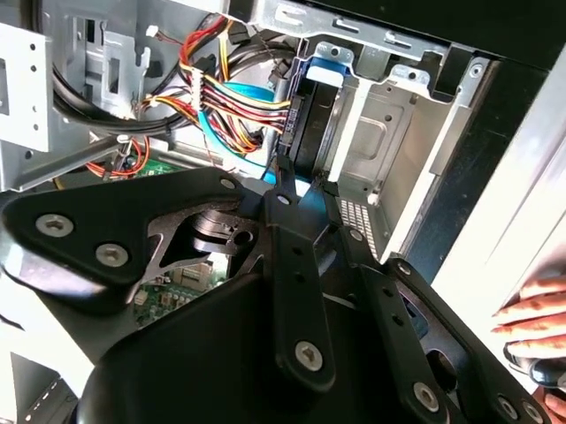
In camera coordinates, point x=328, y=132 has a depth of 0.179m.
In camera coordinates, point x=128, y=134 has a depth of 0.277m.
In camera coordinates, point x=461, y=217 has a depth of 0.165m.
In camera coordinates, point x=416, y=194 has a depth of 0.170m.
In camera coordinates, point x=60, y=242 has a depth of 0.066m.
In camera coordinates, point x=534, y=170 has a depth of 0.322m.
